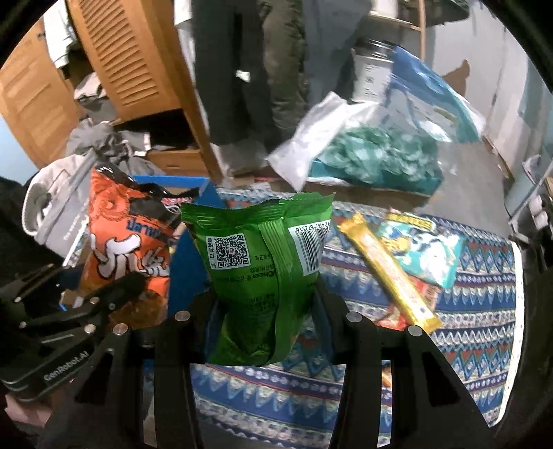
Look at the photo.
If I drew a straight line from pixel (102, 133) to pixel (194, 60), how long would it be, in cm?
Roughly 55.8 cm.

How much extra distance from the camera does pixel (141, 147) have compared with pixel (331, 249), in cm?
Roughly 53.0 cm.

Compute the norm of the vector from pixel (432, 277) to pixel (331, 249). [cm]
Roughly 17.1 cm.

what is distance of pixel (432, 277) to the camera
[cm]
Roughly 23.3 cm.

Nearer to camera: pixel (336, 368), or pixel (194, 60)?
Pixel (336, 368).

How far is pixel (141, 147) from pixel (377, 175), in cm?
Roughly 100.2 cm.

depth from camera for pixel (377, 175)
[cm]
Roughly 36.9 cm.

